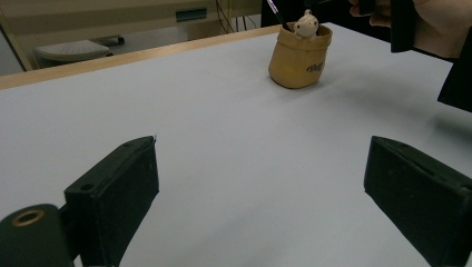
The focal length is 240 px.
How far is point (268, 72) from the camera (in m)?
0.403
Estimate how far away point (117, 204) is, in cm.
6.8
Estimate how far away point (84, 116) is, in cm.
28.6
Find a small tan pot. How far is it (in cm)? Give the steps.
Position in the image: (298, 56)
Edge pixels: (275, 47), (324, 62)
Size in the image = √((324 - 275)² + (62 - 47)²) = 51 px
Real size ≈ 7.5 cm
Distance from the camera = focal length × real size / size in the image = 240 × 7.5 / 51 = 35.3 cm
